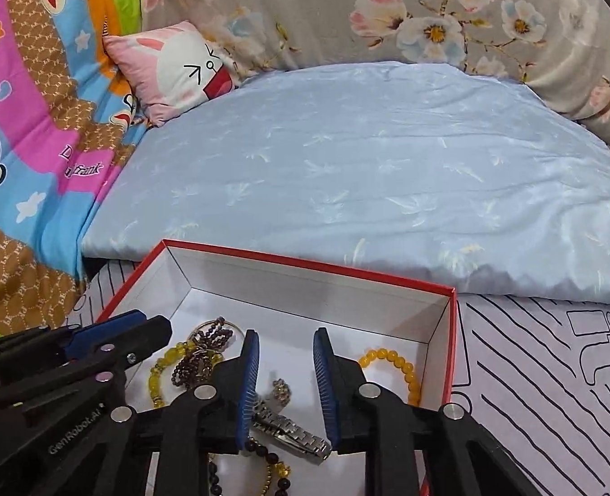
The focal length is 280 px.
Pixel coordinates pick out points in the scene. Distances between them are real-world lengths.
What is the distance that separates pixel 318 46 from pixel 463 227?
81.8 centimetres

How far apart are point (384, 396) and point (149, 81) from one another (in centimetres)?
83.5

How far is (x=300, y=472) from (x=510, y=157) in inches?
17.70

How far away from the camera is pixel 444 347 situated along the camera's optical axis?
0.430 ft

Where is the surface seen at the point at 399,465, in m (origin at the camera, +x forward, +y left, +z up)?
(0.046, -0.023, -0.048)

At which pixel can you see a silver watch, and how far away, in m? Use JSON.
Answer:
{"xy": [293, 432], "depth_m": 0.148}

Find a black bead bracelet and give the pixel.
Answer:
(248, 486)

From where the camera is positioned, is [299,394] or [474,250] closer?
[299,394]

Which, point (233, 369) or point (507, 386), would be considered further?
point (507, 386)

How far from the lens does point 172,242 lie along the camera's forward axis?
0.217 metres

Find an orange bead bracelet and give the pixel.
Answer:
(397, 368)

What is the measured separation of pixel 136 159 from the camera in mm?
470

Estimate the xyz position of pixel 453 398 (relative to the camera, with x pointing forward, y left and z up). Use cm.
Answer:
(15.1, -10.4, -9.9)

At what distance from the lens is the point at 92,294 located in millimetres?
268

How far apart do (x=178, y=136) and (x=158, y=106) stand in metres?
0.230

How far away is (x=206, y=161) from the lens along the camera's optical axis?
0.382 m

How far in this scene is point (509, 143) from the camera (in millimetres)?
350

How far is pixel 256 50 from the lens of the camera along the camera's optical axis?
765mm

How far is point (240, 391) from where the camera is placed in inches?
3.05

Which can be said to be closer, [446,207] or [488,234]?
[488,234]
